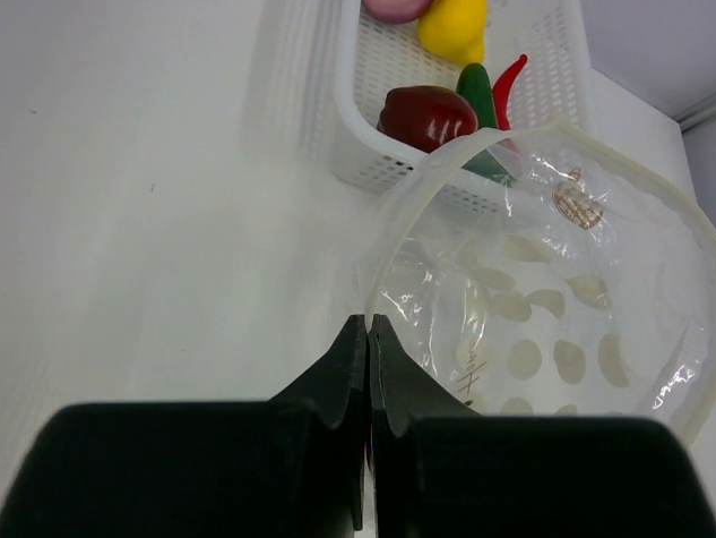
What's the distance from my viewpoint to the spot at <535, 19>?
about 50.7 centimetres

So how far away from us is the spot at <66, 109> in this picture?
about 30.4 centimetres

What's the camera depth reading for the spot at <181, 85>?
about 34.9 centimetres

